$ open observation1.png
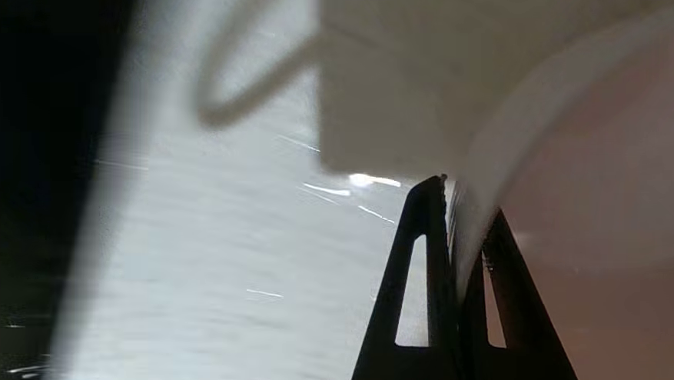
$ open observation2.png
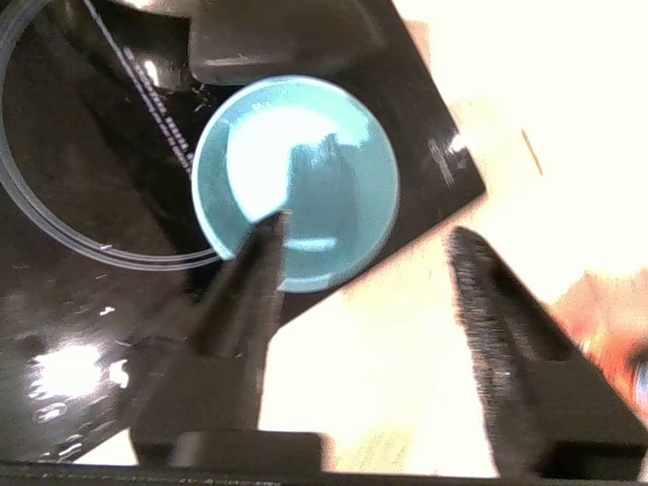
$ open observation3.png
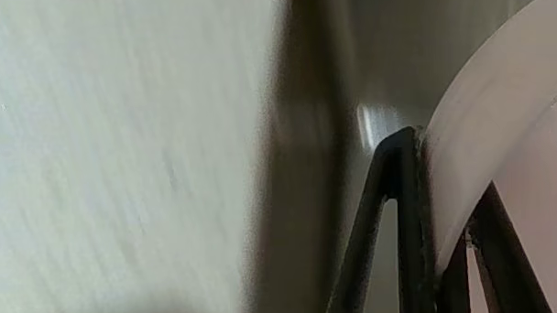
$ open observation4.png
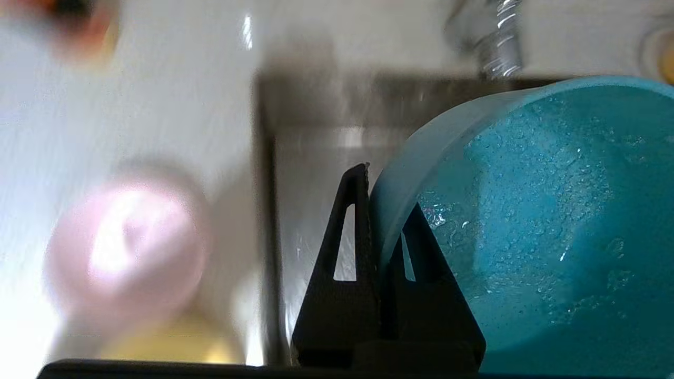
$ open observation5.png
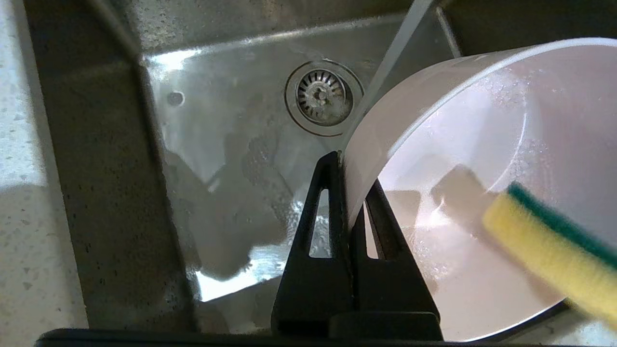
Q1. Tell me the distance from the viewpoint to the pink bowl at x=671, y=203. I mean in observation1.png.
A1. Roughly 14.8 cm.

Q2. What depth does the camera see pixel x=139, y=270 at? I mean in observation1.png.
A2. The depth is 20.3 cm.

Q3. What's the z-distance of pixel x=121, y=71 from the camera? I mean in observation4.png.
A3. Roughly 34.6 cm.

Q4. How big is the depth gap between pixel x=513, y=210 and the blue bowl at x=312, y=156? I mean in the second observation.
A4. Around 7.0 cm, I think.

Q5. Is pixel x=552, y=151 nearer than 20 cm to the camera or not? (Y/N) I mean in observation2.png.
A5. N

